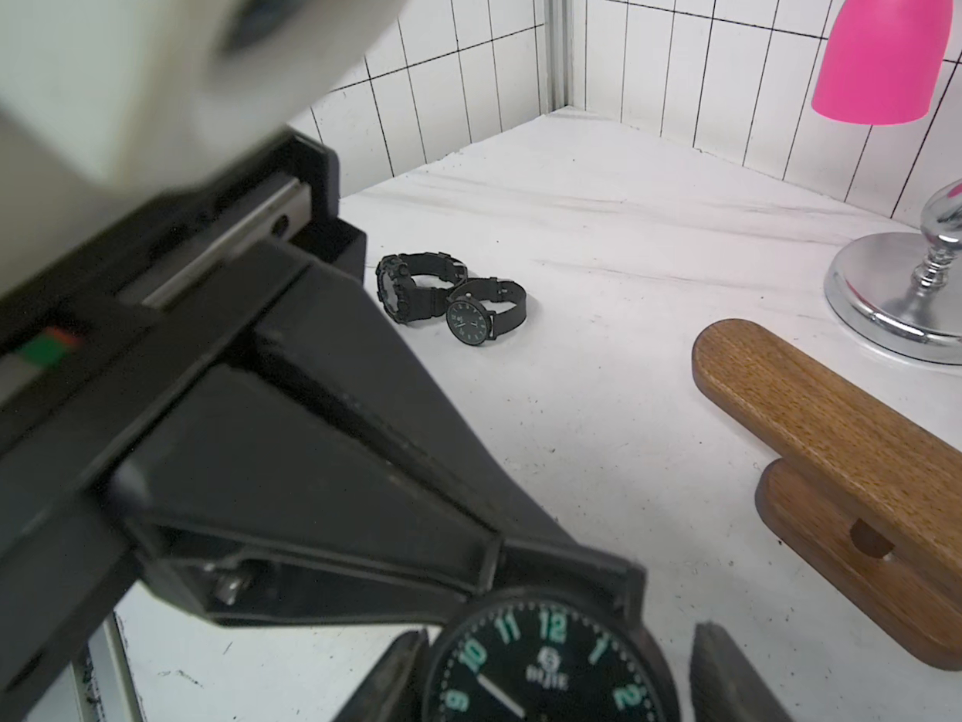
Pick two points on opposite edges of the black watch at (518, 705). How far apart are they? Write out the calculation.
Real size ≈ 3.6 cm
Edges: (421, 705), (676, 705)
Size in pixels = 676 − 421 = 255 px
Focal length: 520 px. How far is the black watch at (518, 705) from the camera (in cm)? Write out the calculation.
Distance = focal length × real size ÷ size in pixels = 520 × 3.6 ÷ 255 = 7.3 cm
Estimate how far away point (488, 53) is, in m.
0.748
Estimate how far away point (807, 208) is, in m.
0.574
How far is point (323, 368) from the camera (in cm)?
8.5
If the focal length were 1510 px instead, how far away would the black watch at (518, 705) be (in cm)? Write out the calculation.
Distance = focal length × real size ÷ size in pixels = 1510 × 3.6 ÷ 255 = 21.3 cm
